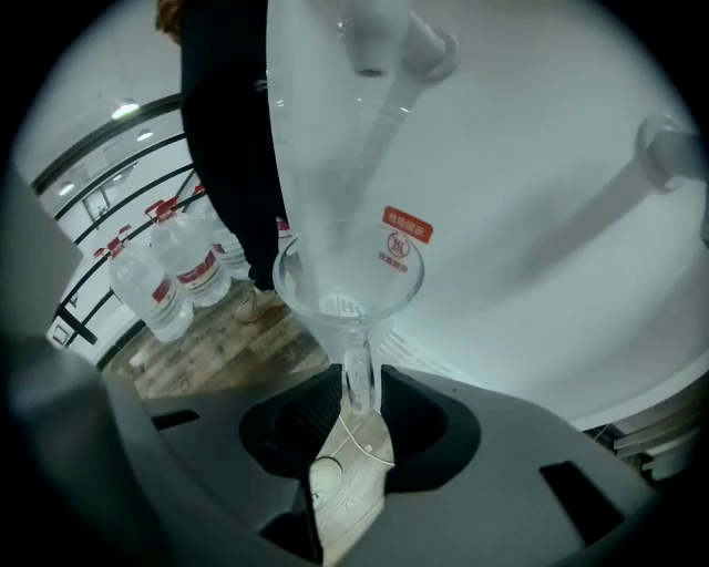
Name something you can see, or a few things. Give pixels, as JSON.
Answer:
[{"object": "dispenser tap", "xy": [377, 39]}, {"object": "water dispenser", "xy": [532, 222]}, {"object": "clear stemmed glass cup", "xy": [349, 286]}]

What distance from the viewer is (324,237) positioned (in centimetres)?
12.9

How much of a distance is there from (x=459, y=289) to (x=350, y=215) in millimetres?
83

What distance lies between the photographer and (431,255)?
0.288ft

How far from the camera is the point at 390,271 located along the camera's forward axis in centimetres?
11.7

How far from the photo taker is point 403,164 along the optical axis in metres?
0.068

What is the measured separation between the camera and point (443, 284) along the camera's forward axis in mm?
92

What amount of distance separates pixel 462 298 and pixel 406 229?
0.052 metres

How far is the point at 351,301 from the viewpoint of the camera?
16.0 centimetres

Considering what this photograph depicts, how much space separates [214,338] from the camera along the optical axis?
0.574 meters

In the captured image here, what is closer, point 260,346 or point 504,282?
point 504,282

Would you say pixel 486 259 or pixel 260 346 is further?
pixel 260 346

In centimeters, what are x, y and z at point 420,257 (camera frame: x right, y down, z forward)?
(3.8, -1.6, 9.4)

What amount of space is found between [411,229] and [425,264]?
2.2 cm

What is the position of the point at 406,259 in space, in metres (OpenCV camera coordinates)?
(0.031, -0.016, 0.102)

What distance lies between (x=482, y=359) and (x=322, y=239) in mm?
151

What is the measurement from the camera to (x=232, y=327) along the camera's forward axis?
2.024ft
